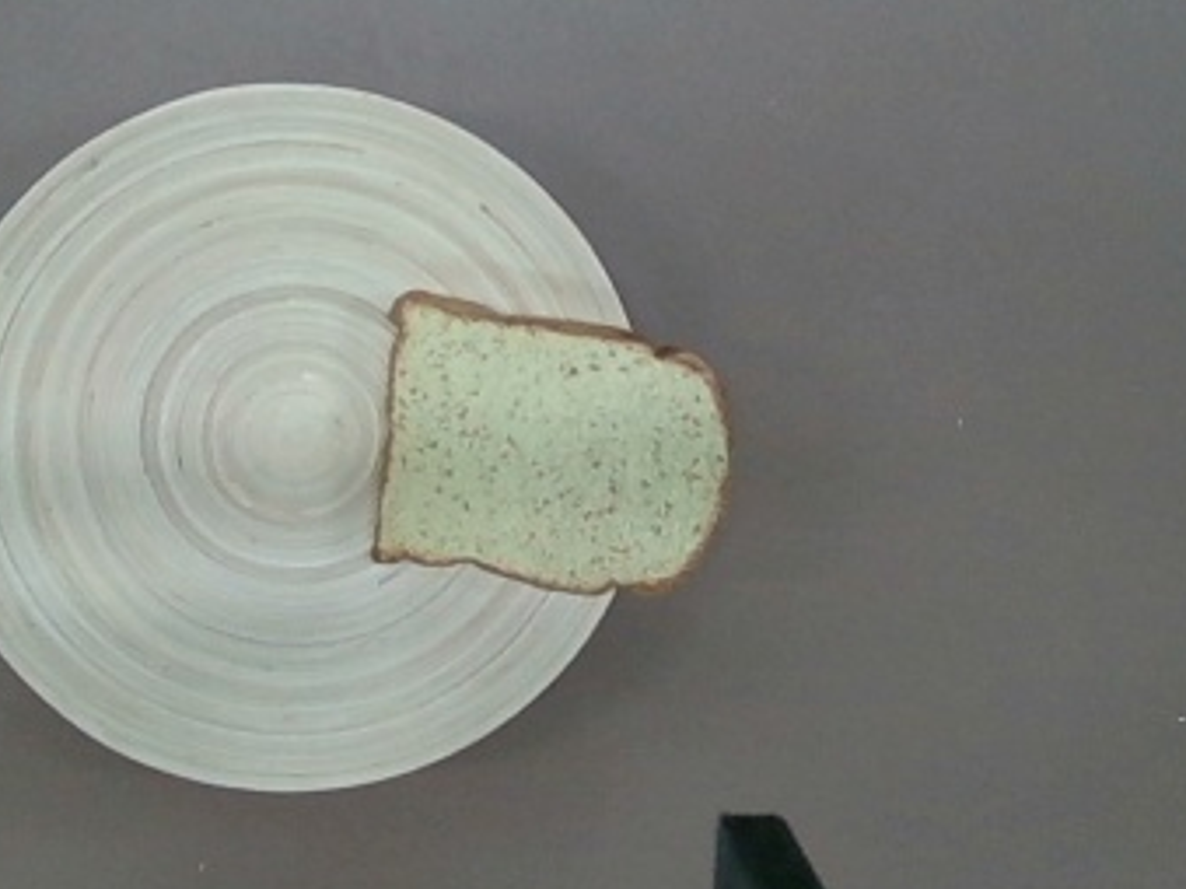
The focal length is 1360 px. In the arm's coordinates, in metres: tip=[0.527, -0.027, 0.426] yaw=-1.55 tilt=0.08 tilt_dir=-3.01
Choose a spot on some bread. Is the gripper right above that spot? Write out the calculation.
Bread: at (554, 460)
Going straight down, the gripper lands at: (373, 309)
Offset right in the image: about 0.073 m
Offset up in the image: about -0.057 m
Image right, in the arm's axes = (cos(yaw), sin(yaw)) = (cos(-1.55), sin(-1.55)) = (0.021, -1.000)
Image up, in the arm's axes = (-sin(yaw), cos(yaw)) = (1.000, 0.021)
Move = offset right * image right + offset up * image up = 0.073 * (0.021, -1.000) + (-0.057) * (1.000, 0.021) = (-0.055, -0.074) m
Goal = tip + move = (0.527, -0.027) + (-0.055, -0.074) = (0.472, -0.101) m
Length of the move = sqrt((-0.055)^2 + (-0.074)^2) = 0.092 m
Lined up (within 0.02 m)? 0.092 >= 0.02, so no
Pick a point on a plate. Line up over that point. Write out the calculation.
Plate: at (159, 379)
Going straight down, the gripper lands at: (373, 309)
Offset right in the image: about -0.092 m
Offset up in the image: about -0.028 m
Image right, in the arm's axes = (cos(yaw), sin(yaw)) = (cos(-1.55), sin(-1.55)) = (0.021, -1.000)
Image up, in the arm's axes = (-sin(yaw), cos(yaw)) = (1.000, 0.021)
Move = offset right * image right + offset up * image up = -0.092 * (0.021, -1.000) + (-0.028) * (1.000, 0.021) = (-0.030, 0.091) m
Goal = tip + move = (0.527, -0.027) + (-0.030, 0.091) = (0.497, 0.064) m
Length of the move = sqrt((-0.030)^2 + 0.091^2) = 0.096 m
Lined up before moving (within 0.02 m)? 0.096 >= 0.02, so no
